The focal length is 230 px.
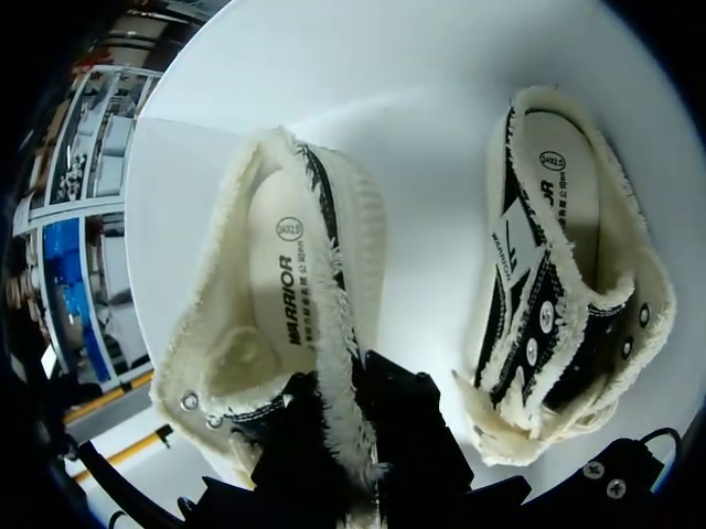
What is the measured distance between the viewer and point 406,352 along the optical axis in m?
0.179

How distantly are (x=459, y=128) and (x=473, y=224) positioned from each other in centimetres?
7.1

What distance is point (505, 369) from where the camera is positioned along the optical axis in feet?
0.310

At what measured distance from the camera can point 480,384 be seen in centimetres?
11.9

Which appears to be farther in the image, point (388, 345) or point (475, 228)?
point (388, 345)

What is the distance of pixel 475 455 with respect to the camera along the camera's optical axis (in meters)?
0.166

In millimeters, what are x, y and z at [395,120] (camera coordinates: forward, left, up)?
(150, -28, 115)

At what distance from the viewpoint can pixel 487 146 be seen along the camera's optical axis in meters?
0.127

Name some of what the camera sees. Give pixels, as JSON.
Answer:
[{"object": "shoe", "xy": [277, 285]}]

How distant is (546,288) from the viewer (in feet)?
0.215

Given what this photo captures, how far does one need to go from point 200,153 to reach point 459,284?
234mm

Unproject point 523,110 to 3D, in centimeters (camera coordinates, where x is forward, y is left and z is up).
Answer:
(8.4, -9.4, 9.2)

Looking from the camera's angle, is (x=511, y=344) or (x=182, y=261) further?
(x=182, y=261)

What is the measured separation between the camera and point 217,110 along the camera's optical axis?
12.7cm

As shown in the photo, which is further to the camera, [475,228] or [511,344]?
[475,228]

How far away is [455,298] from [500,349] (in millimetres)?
58

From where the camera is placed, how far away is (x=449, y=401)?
0.172 m

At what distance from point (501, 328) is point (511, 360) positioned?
21 millimetres
